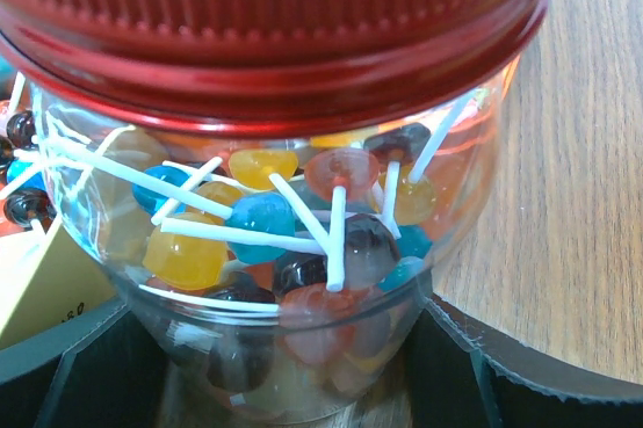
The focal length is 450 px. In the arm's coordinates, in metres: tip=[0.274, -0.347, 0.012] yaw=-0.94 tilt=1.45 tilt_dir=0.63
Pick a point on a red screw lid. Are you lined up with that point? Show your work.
Red screw lid: pixel (258, 23)
Spot straight below the gripper: (287, 294)
Error right in the image ≈ 0.004 m
Error up in the image ≈ -0.025 m (measured in the arm's xy plane; from this camera angle, the point appears above the landing spot)
Image right, in the arm's axes = (cos(yaw), sin(yaw)) = (cos(-0.94), sin(-0.94)) = (0.590, -0.808)
Image up, in the arm's axes = (-sin(yaw), cos(yaw)) = (0.808, 0.590)
Move = error right × image right + error up × image up = 0.004 × (0.590, -0.808) + (-0.025) × (0.808, 0.590) = (-0.018, -0.018) m
New position = tip + move = (0.274, -0.347) + (-0.018, -0.018) = (0.256, -0.365) m
Length of the move = √((-0.018)² + (-0.018)²) = 0.025 m
Lined up (within 0.02 m)? 0.025 ≥ 0.02, so no
